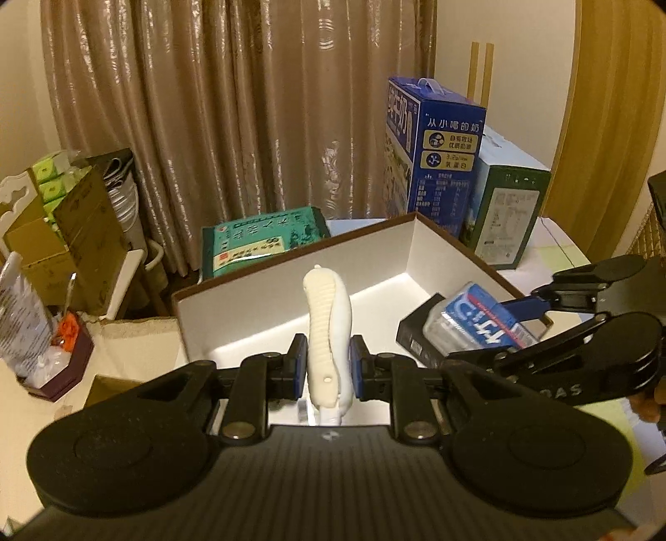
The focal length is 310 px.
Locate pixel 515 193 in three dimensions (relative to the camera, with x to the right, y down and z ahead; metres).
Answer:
(0.270, -0.105, 0.387)

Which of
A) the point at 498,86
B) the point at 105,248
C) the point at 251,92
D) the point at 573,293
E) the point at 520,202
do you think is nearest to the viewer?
the point at 573,293

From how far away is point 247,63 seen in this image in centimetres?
98.6

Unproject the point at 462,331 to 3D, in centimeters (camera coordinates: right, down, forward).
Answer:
(8.5, 4.3, 18.5)

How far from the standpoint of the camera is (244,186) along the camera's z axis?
1.309 meters

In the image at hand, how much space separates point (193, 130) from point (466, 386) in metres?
1.420

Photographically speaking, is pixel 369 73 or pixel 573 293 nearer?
pixel 573 293

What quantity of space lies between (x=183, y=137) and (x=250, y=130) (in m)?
0.326

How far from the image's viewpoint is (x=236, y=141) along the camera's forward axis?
118.2cm

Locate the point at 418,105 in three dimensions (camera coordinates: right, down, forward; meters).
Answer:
(0.106, -0.193, 0.328)

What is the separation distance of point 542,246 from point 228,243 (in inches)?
24.10

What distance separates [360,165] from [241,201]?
1.826 feet

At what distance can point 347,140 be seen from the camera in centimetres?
125.9

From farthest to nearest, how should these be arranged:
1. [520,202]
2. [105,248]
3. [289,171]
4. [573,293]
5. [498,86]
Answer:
[289,171]
[105,248]
[498,86]
[520,202]
[573,293]

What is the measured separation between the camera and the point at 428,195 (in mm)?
400

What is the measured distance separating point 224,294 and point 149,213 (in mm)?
1261

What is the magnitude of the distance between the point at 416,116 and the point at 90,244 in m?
0.987

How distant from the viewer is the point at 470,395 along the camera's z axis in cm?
7.0

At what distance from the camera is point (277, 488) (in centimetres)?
4.4

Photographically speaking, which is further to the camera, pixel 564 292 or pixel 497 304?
pixel 497 304

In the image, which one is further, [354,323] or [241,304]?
[354,323]

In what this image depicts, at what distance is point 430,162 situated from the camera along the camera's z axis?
1.203ft

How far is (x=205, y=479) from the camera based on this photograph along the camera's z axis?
0.043 m
